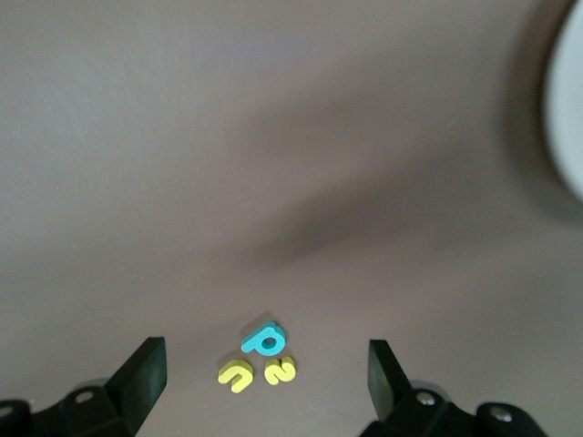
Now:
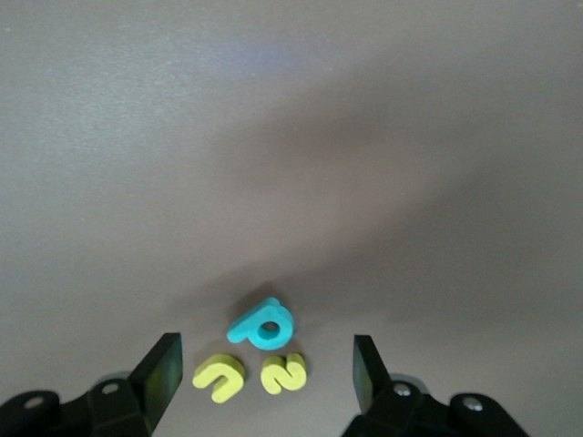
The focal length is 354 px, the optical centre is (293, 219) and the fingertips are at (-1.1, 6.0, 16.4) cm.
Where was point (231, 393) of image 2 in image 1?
[244, 386]
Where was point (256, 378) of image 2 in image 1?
[261, 374]
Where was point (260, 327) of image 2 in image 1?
[263, 341]
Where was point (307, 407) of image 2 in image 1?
[297, 392]
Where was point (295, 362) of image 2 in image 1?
[287, 363]
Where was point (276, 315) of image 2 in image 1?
[273, 333]
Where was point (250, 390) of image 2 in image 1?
[257, 382]
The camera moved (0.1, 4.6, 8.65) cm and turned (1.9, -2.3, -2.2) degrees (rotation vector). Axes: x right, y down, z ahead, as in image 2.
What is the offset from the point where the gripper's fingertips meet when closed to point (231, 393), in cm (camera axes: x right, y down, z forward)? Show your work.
In image 1: (244, 386)
Lens distortion: small
Without the rotation = (244, 386) rotated by (-1.9, 2.3, 2.2) degrees = (251, 398)
Disparity in x = 251 - 231 = 20 px
Pixels from centre = 251 - 293 = -42 px
Depth = (focal length * move right - pixels from centre * move ahead) / disparity = (354 * 0.1 - (-42) * 8.65) / 20 = (35.4 - (-363.3)) / 20 = 398.7 / 20 = 19.9 cm
Right of the camera = (x - centre x) * depth / focal length = (231 - 293) * 19.9 / 354 = -3.5 cm
Down from the camera = (y - centre y) * depth / focal length = (393 - 219) * 19.9 / 354 = 9.8 cm
From the fingertips = (right, down, depth) - fingertips = (-3.5, 9.8, 19.9) - (-1.1, 6.0, 16.4) = (-2.4, 3.8, 3.5) cm
Between the fingers? no
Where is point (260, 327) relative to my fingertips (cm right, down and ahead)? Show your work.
In image 1: (263, 341)
Lens distortion: small
Without the rotation = (263, 341) rotated by (-1.9, 2.3, 2.2) degrees = (272, 353)
Disparity in y = 353 - 327 = 26 px
Pixels from centre = 353 - 219 = 134 px
Depth = (focal length * move down - pixels from centre * move ahead) / disparity = (354 * 4.6 - 134 * 8.65) / 26 = (1628.4 - 1159.1) / 26 = 469.3 / 26 = 18.1 cm
Right of the camera = (x - centre x) * depth / focal length = (260 - 293) * 18.1 / 354 = -1.7 cm
Down from the camera = (y - centre y) * depth / focal length = (327 - 219) * 18.1 / 354 = 5.5 cm
From the fingertips = (right, down, depth) - fingertips = (-1.7, 5.5, 18.1) - (-1.1, 6.0, 16.4) = (-0.6, -0.5, 1.7) cm
Between the fingers? no
